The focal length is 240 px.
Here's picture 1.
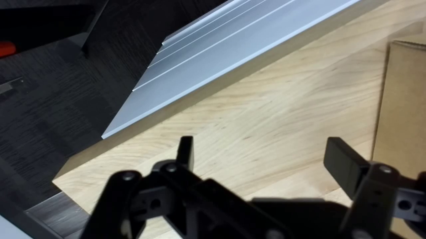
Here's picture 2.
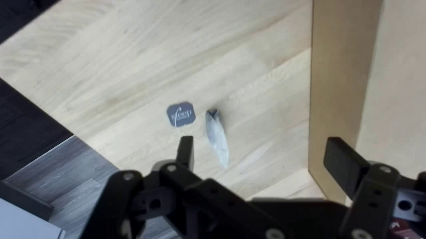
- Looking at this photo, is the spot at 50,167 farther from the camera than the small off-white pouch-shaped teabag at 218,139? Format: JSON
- {"value": true}
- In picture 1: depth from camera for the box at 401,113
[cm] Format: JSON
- {"value_cm": 18.0}
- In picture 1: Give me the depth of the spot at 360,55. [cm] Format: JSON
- {"value_cm": 18.7}
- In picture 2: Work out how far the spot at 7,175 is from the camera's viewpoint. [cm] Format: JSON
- {"value_cm": 128.7}
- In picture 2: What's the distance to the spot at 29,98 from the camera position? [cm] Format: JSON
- {"value_cm": 22.3}
